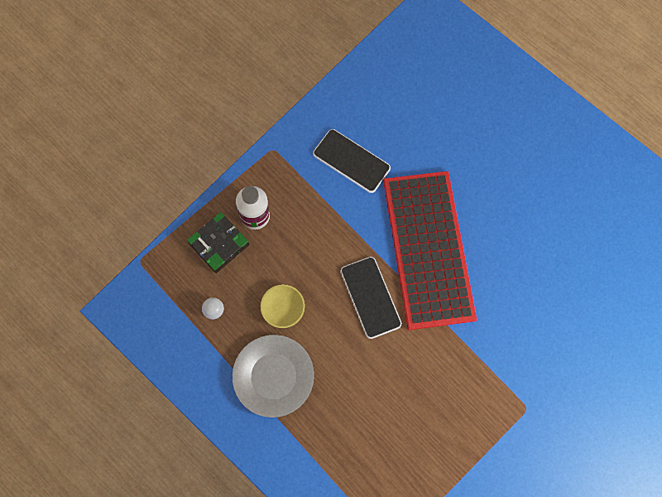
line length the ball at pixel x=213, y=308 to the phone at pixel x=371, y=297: 0.29 m
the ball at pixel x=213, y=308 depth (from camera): 1.33 m
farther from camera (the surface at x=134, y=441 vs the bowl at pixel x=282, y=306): the surface at x=134, y=441
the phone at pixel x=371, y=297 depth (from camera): 1.38 m
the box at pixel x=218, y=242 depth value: 1.38 m
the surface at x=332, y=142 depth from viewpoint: 1.46 m
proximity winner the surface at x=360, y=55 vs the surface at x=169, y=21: the surface at x=360, y=55
